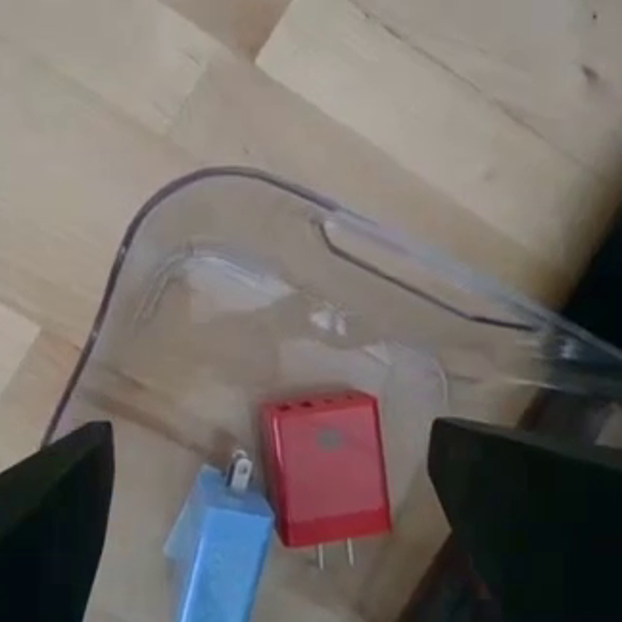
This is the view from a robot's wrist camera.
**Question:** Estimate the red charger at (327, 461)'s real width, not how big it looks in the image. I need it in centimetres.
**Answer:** approx. 4.9cm

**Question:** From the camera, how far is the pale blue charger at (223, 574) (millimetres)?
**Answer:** approx. 228mm

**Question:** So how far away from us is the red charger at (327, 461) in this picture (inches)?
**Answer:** approx. 10.0in

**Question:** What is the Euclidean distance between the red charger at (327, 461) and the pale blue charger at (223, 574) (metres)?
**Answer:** approx. 0.062m

